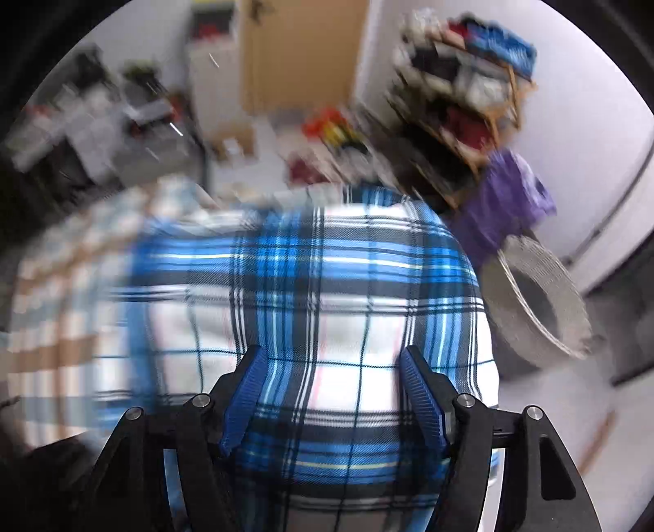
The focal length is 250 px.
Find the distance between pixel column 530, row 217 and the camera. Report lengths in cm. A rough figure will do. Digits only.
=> 60
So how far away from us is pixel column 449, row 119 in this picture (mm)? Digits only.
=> 720
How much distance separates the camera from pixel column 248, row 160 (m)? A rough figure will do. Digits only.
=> 1.18
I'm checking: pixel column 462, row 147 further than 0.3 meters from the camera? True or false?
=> True
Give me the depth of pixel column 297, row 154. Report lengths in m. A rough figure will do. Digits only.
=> 1.23
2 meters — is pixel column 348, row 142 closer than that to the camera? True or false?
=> True
